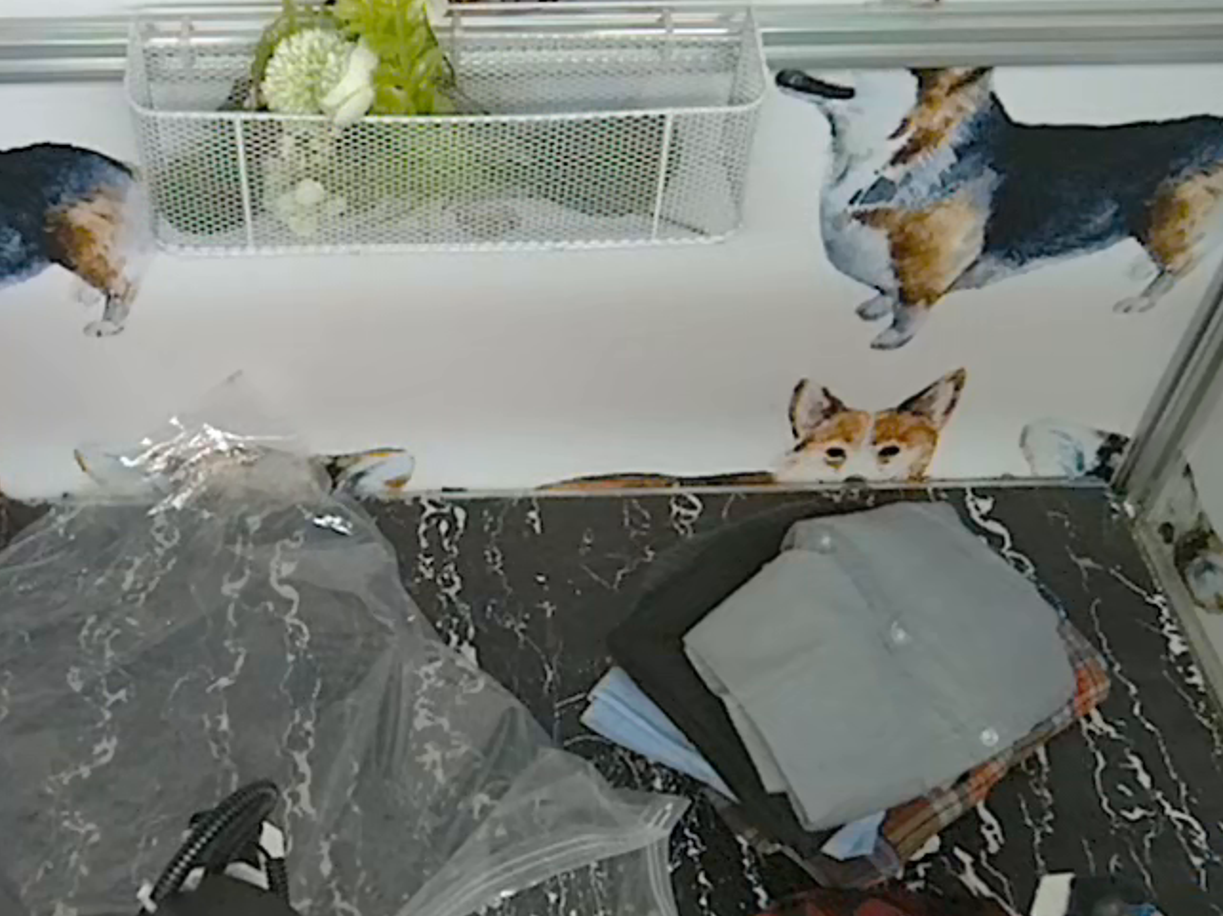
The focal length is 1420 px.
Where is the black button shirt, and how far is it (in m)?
(637, 570), 1.196 m
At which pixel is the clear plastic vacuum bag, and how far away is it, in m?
(50, 692), 1.116 m
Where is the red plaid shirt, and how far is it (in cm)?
(913, 827), 101.2 cm
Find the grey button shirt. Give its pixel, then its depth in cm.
(862, 663), 96.6 cm
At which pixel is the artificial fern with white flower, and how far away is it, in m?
(364, 56), 0.832 m
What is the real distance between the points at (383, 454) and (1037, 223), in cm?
55.1
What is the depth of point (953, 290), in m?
1.135
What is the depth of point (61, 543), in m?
1.204
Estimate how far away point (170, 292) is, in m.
1.125
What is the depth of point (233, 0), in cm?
89.0
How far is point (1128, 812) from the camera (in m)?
1.037
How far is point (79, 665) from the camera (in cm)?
113.4
